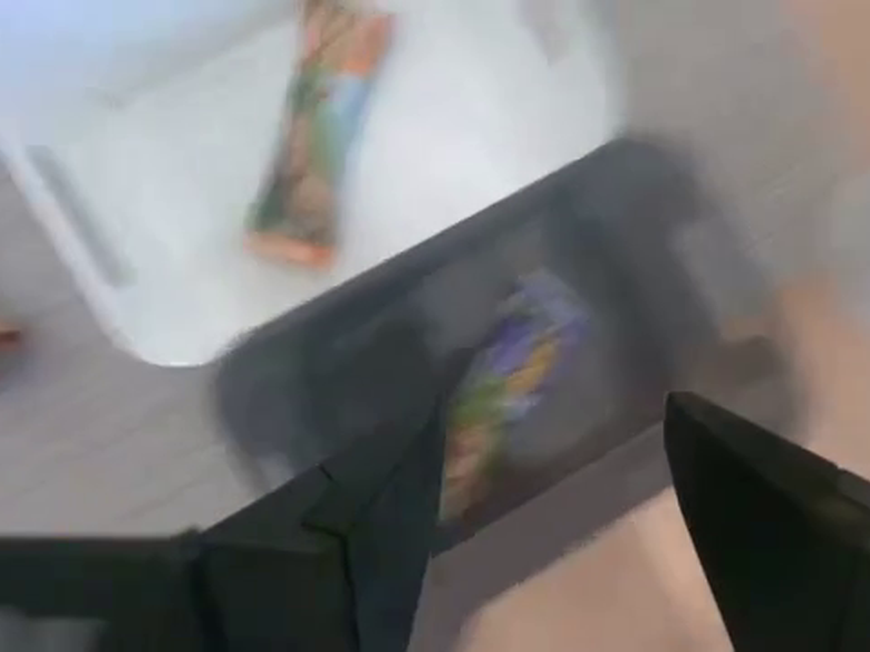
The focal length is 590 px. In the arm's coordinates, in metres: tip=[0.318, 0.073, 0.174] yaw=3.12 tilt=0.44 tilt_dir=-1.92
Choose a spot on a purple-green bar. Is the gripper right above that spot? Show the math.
Purple-green bar: at (517, 370)
Going straight down, the gripper lands at: (454, 388)
Gap right in the picture ~ 0.027 m
Gap up in the picture ~ 0.008 m
Picture right, in the arm's axes = (cos(yaw), sin(yaw)) = (cos(3.12), sin(3.12)) = (-1.000, 0.022)
Picture up, in the arm's axes = (-sin(yaw), cos(yaw)) = (-0.022, -1.000)
Move = gap right * picture right + gap up * picture up = 0.027 * (-1.000, 0.022) + 0.008 * (-0.022, -1.000) = (-0.027, -0.007) m
New position = tip + move = (0.318, 0.073) + (-0.027, -0.007) = (0.291, 0.066) m
Length of the move = sqrt((-0.027)**2 + (-0.007)**2) = 0.028 m
Lined up (within 0.02 m)? 0.028 >= 0.02, so no
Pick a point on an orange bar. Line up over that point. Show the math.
Orange bar: at (325, 125)
Going straight down, the gripper lands at: (454, 388)
Gap right in the picture ~ -0.058 m
Gap up in the picture ~ 0.113 m
Picture right, in the arm's axes = (cos(yaw), sin(yaw)) = (cos(3.12), sin(3.12)) = (-1.000, 0.022)
Picture up, in the arm's axes = (-sin(yaw), cos(yaw)) = (-0.022, -1.000)
Move = gap right * picture right + gap up * picture up = -0.058 * (-1.000, 0.022) + 0.113 * (-0.022, -1.000) = (0.056, -0.114) m
New position = tip + move = (0.318, 0.073) + (0.056, -0.114) = (0.374, -0.041) m
Length of the move = sqrt(0.056**2 + (-0.114)**2) = 0.127 m
Lined up already (within 0.02 m)? 0.127 >= 0.02, so no
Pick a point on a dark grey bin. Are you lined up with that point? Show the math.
Dark grey bin: at (637, 236)
Going straight down, the gripper lands at: (454, 388)
Gap right in the picture ~ 0.084 m
Gap up in the picture ~ 0.072 m
Picture right, in the arm's axes = (cos(yaw), sin(yaw)) = (cos(3.12), sin(3.12)) = (-1.000, 0.022)
Picture up, in the arm's axes = (-sin(yaw), cos(yaw)) = (-0.022, -1.000)
Move = gap right * picture right + gap up * picture up = 0.084 * (-1.000, 0.022) + 0.072 * (-0.022, -1.000) = (-0.086, -0.070) m
New position = tip + move = (0.318, 0.073) + (-0.086, -0.070) = (0.232, 0.003) m
Length of the move = sqrt((-0.086)**2 + (-0.070)**2) = 0.111 m
Lined up (within 0.02 m)? 0.111 >= 0.02, so no
